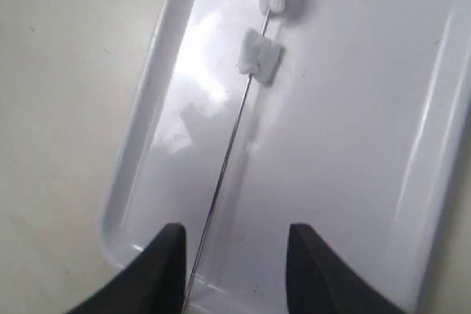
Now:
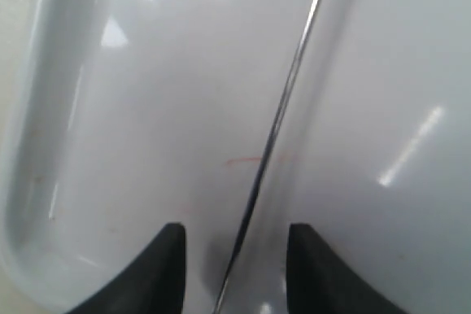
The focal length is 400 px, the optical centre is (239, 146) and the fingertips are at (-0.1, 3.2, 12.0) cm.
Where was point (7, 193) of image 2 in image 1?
[105, 204]
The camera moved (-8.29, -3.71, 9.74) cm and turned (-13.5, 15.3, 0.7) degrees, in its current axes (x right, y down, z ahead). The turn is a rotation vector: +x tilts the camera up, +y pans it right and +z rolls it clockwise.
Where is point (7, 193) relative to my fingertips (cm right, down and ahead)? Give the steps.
In image 1: (105, 204)
Lens distortion: small
With the camera's turn undone = (105, 204) rotated by (13.5, -15.3, -0.7) degrees = (-27, 113)
Parallax in y = 113 − 193 = -80 px
Pixels from centre = 113 − 146 = -33 px
Depth = (focal length × move down − pixels from centre × move ahead) / parallax = (400 × (-3.71) − (-33) × 9.74) / (-80) = (-1484 − (-321.42)) / (-80) = -1162.58 / (-80) = 14.5 cm
Right of the camera = (x − centre x) × depth / focal length = (7 − 239) × 14.5 / 400 = -8.4 cm
Down from the camera = (y − centre y) × depth / focal length = (193 − 146) × 14.5 / 400 = 1.7 cm
Offset = (right, down, depth) − fingertips = (-8.4, 1.7, 14.5) − (-0.1, 3.2, 12.0) = (-8.3, -1.5, 2.5) cm
Between the fingers? no
